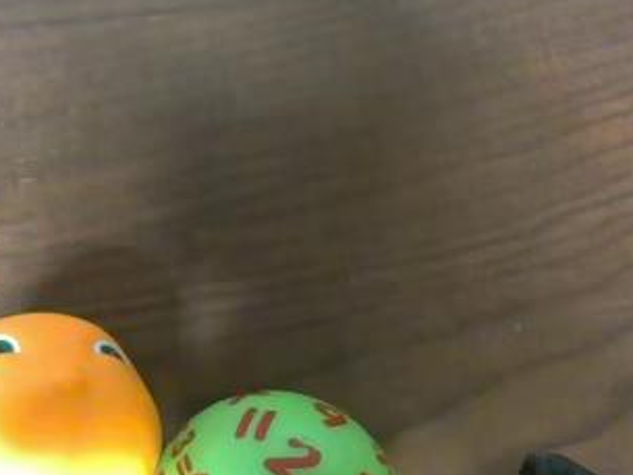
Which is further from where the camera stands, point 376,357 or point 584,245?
point 584,245

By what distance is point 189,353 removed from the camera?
214 millimetres

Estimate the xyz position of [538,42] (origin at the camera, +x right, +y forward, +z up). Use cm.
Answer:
(7.9, 26.4, 7.1)

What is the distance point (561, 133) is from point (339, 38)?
8.5 cm

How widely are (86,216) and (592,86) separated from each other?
18.6 cm

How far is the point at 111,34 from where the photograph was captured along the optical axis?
24.0 cm

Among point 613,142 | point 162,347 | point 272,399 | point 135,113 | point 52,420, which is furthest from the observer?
point 613,142

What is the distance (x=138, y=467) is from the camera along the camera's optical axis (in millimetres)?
156

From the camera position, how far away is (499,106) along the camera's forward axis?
0.836ft

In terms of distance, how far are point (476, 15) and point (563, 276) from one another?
0.330 ft

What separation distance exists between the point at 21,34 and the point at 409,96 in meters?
0.143

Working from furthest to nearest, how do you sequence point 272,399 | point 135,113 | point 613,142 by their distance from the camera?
point 613,142 → point 135,113 → point 272,399

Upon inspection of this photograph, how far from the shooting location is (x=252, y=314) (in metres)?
0.221

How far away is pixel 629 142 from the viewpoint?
25.8cm

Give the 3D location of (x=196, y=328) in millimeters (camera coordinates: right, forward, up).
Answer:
(-40, 216, -30)

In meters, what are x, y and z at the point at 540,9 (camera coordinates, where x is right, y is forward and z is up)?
(0.081, 0.268, 0.084)

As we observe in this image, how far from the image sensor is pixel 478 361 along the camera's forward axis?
0.228m

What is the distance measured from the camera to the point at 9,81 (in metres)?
0.229

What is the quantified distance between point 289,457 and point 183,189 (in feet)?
0.355

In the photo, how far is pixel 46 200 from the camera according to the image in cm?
22.0

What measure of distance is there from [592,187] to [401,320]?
0.272 feet

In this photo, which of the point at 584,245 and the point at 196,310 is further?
the point at 584,245
